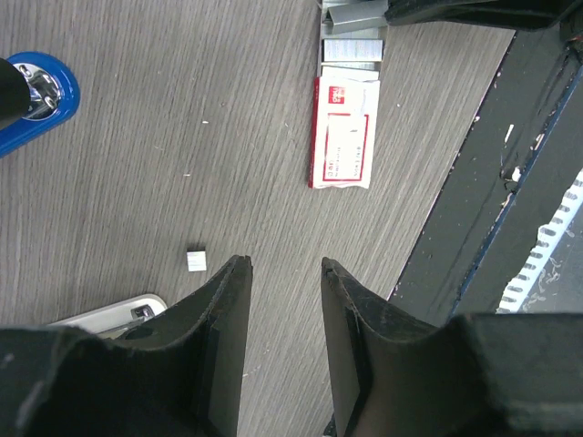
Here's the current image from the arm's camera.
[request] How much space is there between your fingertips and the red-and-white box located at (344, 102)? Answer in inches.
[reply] 4.6 in.
